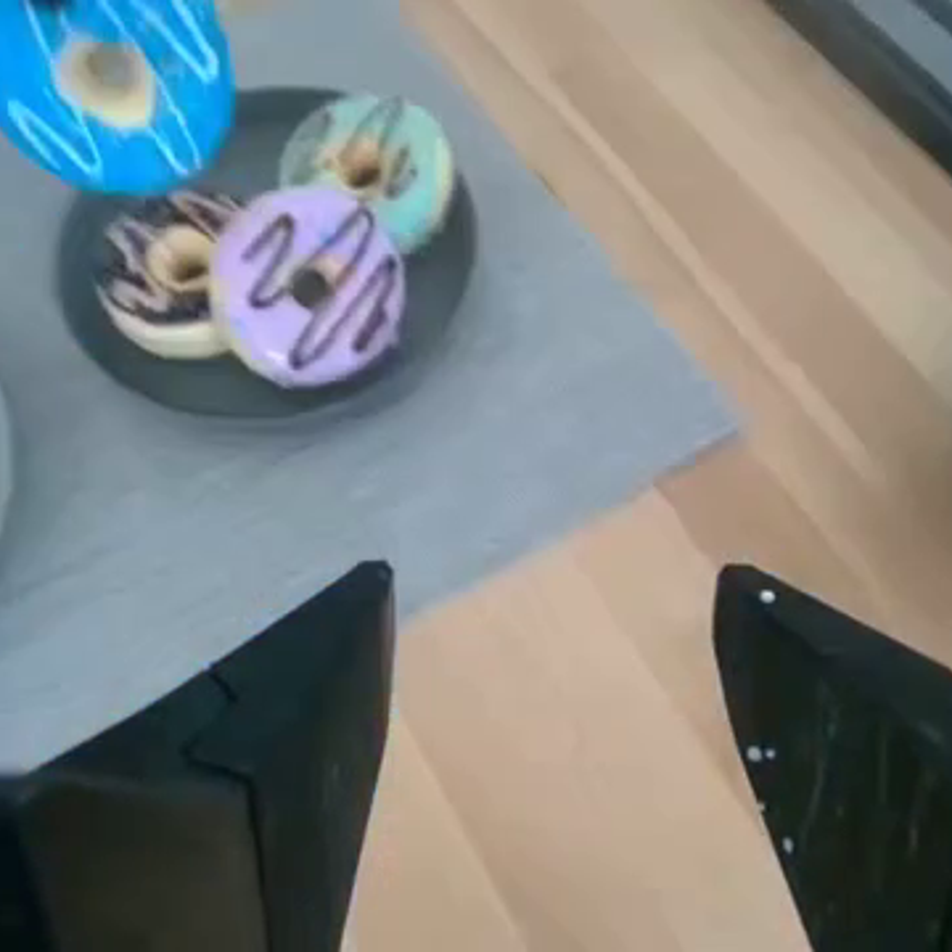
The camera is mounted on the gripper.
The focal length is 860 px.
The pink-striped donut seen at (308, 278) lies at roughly 36.3 centimetres from the camera.
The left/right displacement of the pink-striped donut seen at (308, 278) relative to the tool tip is 8.6 centimetres to the left.
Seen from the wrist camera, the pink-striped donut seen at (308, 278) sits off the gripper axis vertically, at 0.3 centimetres up.
